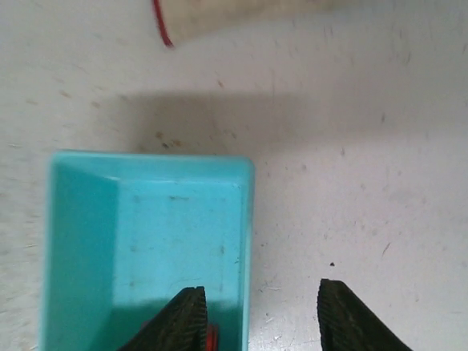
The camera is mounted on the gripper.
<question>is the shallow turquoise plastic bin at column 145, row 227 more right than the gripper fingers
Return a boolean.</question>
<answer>False</answer>
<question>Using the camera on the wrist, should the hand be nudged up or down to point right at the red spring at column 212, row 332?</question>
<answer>down</answer>
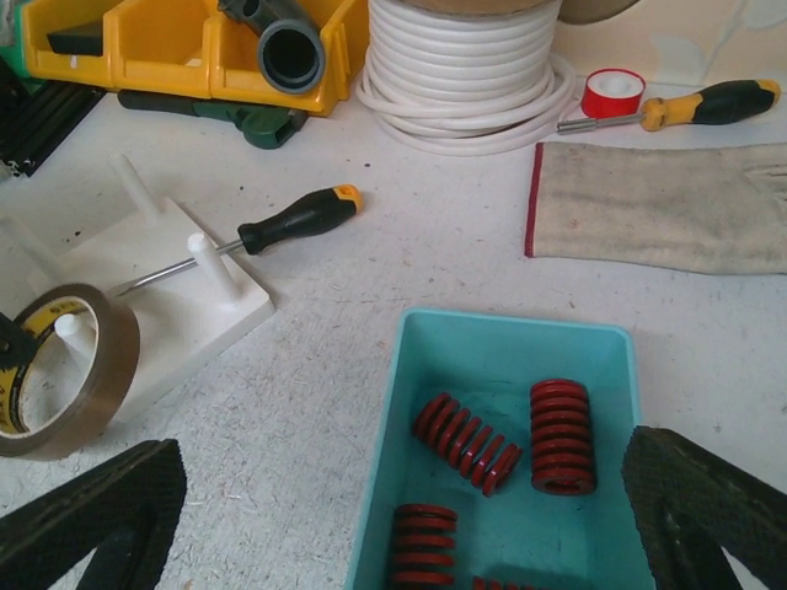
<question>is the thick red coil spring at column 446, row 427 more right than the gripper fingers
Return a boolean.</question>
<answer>True</answer>
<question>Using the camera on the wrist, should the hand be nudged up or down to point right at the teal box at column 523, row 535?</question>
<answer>down</answer>
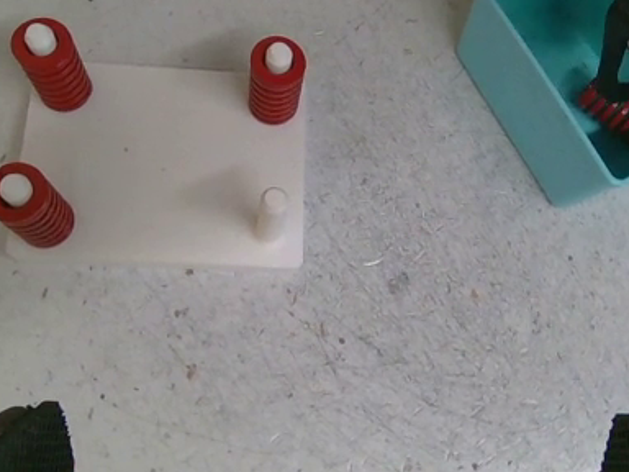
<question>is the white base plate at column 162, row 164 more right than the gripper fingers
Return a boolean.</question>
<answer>False</answer>
